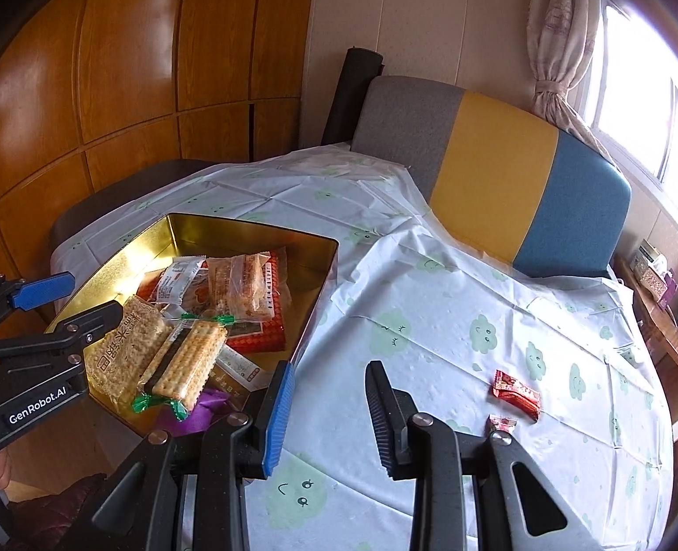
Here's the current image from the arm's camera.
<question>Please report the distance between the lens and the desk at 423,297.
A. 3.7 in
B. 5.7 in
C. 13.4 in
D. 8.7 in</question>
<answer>C</answer>
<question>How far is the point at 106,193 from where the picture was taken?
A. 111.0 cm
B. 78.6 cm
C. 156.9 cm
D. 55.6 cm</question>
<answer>D</answer>
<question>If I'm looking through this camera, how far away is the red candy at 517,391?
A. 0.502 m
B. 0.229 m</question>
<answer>B</answer>
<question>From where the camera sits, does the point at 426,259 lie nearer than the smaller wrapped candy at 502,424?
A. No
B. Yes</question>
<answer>A</answer>
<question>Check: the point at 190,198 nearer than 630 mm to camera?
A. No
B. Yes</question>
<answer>B</answer>
